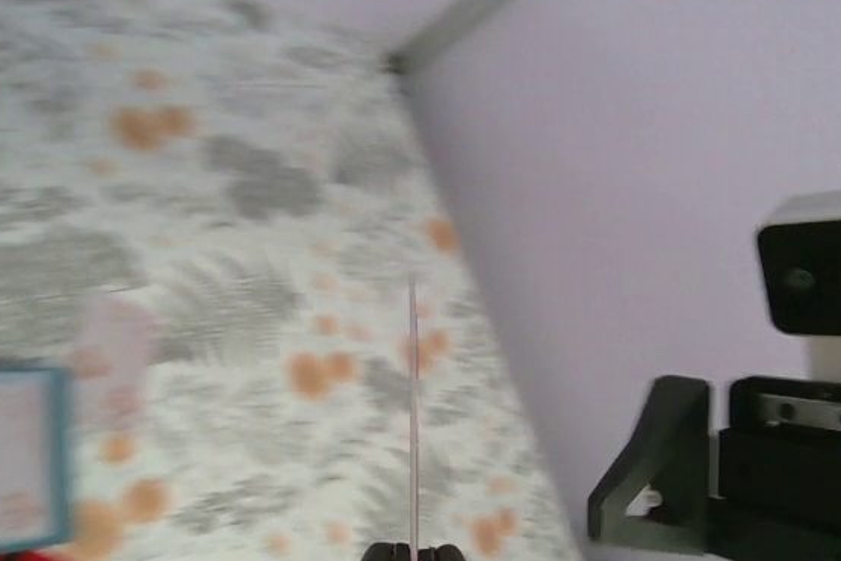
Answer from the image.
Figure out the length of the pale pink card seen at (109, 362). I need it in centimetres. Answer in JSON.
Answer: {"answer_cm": 9.1}
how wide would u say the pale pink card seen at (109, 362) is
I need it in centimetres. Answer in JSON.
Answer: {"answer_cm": 4.8}
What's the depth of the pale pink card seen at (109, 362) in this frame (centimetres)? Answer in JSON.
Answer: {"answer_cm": 43.5}
